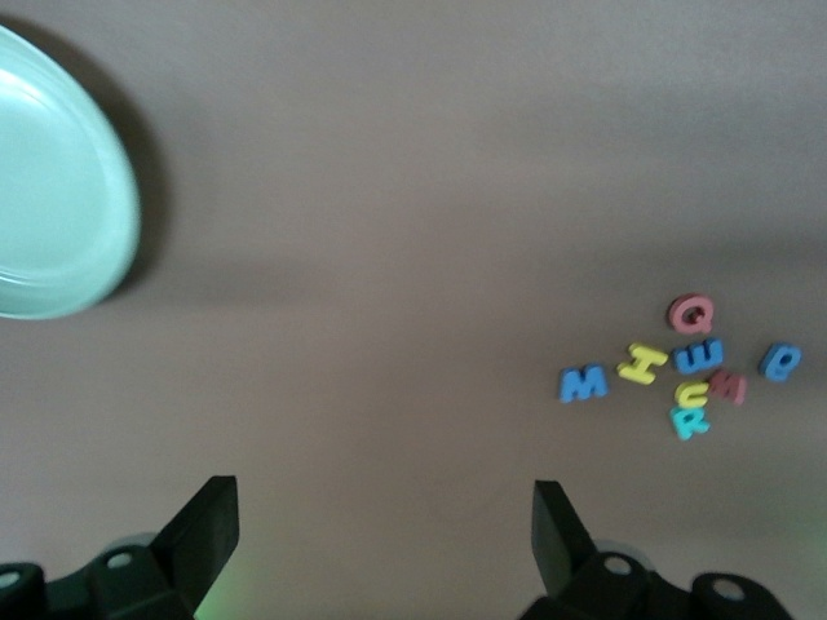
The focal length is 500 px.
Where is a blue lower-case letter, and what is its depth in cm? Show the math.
Location: (584, 384)
Edges: (560, 386), (605, 378)
Span in the image = √((605 - 560)² + (386 - 378)²) = 46 px
Actual span ≈ 3.9 cm
Distance = focal length · actual span / span in the image = 500 · 3.9 / 46 = 42.4 cm
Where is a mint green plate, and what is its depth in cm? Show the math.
Location: (70, 218)
Edges: (69, 76), (69, 313)
Span in the image = 313 - 76 = 237 px
Actual span ≈ 16.0 cm
Distance = focal length · actual span / span in the image = 500 · 16.0 / 237 = 33.8 cm
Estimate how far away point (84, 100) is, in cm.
30.1
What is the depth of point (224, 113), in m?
0.332
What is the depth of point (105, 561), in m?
0.103
